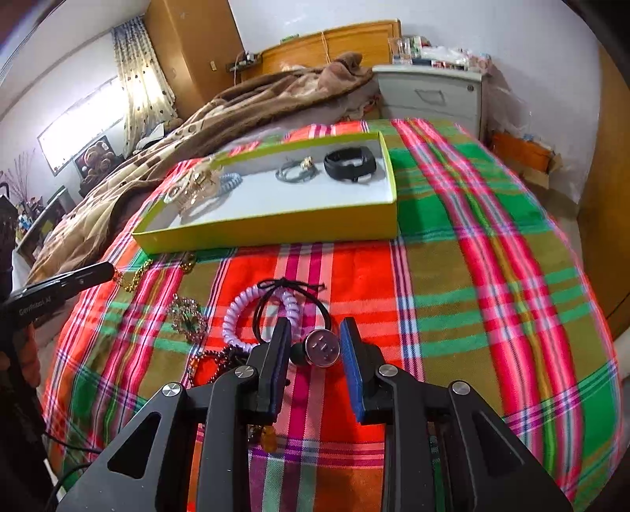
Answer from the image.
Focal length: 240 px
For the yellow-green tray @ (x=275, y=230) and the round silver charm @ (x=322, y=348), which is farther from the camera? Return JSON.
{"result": "yellow-green tray"}

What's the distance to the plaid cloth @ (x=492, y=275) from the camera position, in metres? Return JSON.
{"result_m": 0.132}

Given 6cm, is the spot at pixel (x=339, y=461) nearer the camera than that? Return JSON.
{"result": false}

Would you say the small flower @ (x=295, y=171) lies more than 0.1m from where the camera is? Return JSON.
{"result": true}

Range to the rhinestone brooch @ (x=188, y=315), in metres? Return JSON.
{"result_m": 0.167}

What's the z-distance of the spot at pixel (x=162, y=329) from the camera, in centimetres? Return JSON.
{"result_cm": 16.4}

